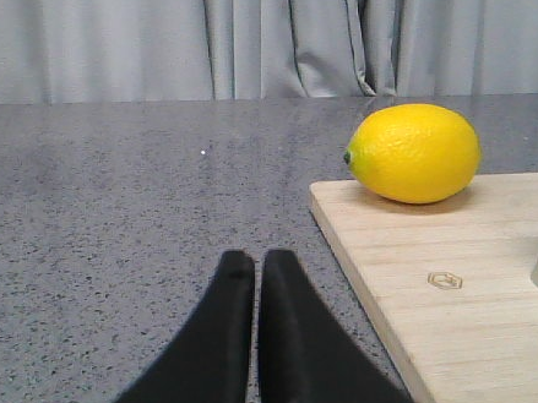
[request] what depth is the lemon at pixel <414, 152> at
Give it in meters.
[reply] 0.366 m
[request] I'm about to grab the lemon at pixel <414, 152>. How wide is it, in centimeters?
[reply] 8.5 cm
